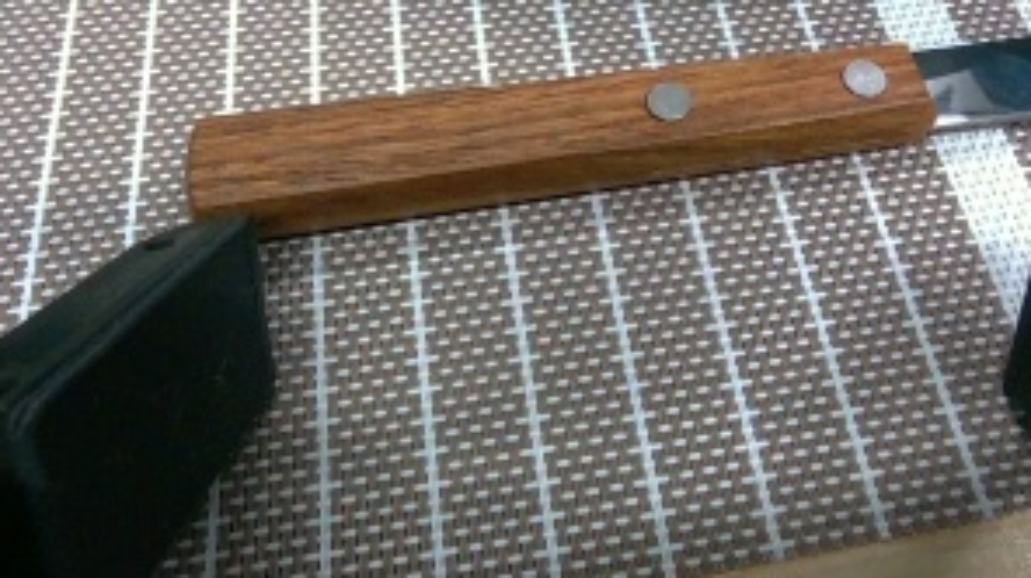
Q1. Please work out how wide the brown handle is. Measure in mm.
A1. approx. 15 mm

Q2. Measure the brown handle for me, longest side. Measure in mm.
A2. approx. 98 mm

